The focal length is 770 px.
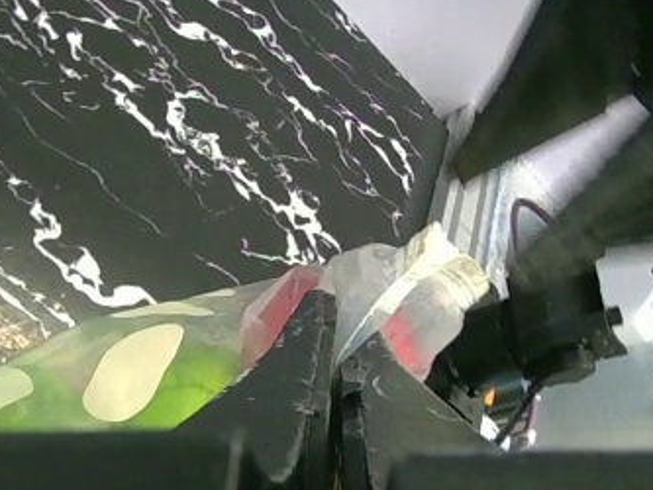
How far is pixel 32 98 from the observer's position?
0.440 metres

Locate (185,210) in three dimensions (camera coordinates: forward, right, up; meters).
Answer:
(0.489, -0.089, 0.022)

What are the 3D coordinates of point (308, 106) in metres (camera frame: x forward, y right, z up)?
(0.622, -0.014, 0.113)

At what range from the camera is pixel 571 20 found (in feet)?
0.771

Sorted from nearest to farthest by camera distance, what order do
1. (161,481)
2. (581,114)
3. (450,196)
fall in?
(161,481) < (581,114) < (450,196)

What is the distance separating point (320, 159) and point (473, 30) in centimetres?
25.6

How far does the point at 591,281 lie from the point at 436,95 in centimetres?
33.3

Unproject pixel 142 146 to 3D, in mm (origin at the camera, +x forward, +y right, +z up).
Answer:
(484, -116, 63)

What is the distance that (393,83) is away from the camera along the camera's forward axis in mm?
729

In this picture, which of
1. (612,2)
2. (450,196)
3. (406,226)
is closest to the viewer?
(612,2)

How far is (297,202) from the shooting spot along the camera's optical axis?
567 mm

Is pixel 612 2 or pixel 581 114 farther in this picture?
pixel 581 114

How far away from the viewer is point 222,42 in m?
0.577

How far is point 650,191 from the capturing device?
0.220m

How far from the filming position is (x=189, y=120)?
521 mm

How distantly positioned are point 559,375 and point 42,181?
360 mm

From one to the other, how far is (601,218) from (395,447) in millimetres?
162

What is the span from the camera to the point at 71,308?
410mm

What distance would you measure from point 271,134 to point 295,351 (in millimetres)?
475

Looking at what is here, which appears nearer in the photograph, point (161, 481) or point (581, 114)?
point (161, 481)

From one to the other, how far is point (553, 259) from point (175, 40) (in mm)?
386

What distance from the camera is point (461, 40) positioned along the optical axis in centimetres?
76.3
